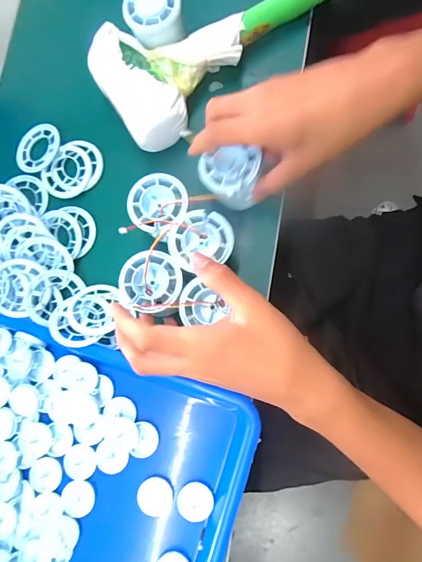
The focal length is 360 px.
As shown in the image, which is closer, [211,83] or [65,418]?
[65,418]

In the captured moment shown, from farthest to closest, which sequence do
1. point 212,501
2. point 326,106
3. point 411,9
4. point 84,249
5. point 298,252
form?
point 411,9, point 298,252, point 84,249, point 212,501, point 326,106

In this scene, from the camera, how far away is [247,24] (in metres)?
0.36

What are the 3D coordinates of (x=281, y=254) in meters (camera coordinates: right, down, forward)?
(0.107, -0.040, 0.541)

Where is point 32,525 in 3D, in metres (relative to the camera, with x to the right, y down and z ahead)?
(-0.165, 0.227, 0.331)

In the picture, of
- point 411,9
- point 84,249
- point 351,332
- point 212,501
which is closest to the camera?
point 212,501

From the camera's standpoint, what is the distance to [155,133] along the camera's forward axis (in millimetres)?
354

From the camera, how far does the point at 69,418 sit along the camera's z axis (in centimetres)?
34.4

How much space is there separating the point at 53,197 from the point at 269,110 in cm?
25.0

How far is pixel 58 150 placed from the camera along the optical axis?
387 mm

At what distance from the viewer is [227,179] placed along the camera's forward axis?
314 mm

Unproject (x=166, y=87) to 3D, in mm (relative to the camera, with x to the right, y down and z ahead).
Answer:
(-43, -186, 343)

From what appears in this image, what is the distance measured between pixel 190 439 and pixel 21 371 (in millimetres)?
180

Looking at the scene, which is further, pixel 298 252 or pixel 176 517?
pixel 298 252

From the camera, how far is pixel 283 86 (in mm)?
266

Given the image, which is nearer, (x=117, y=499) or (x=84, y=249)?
(x=117, y=499)

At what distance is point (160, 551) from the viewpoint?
32.3 centimetres

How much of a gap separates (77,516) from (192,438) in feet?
0.41

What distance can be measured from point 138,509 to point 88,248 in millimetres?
257

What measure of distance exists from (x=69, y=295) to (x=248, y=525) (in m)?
0.94

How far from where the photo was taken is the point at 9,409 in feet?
1.15

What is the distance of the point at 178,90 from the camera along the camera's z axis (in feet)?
1.14

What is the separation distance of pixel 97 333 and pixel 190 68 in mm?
276
